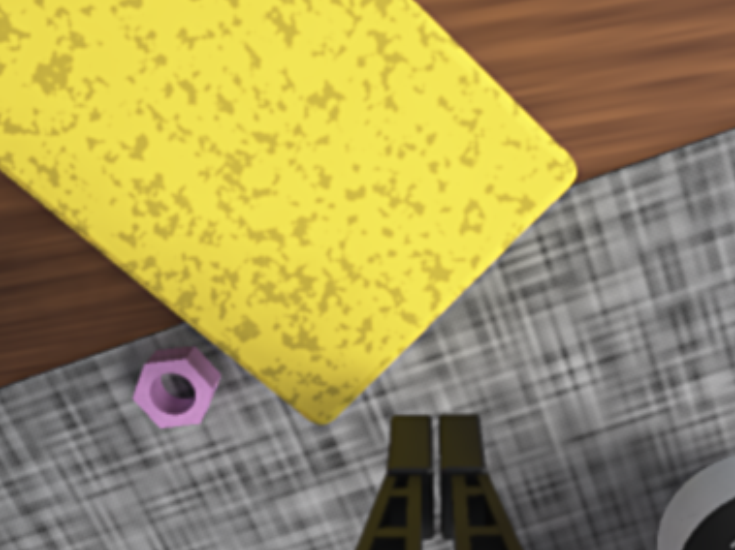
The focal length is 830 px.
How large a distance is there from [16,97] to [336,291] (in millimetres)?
64

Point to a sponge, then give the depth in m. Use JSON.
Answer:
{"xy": [210, 91], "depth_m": 0.144}

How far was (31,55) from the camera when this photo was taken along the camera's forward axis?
0.14m

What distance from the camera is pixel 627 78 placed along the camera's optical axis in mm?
175

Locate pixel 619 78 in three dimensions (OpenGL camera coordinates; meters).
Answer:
(0.054, 0.042, -0.175)

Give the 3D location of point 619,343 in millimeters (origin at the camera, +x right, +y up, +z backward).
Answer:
(59, -16, -190)

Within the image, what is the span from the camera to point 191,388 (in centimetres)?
20.0

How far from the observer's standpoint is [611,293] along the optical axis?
18.7 cm

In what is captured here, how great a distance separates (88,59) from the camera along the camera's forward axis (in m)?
0.14

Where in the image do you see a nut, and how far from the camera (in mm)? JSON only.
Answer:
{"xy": [165, 401], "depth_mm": 197}

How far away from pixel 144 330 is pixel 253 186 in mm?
66

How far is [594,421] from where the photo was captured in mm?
196

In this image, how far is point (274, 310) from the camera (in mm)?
155

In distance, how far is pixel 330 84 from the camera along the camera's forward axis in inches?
5.61
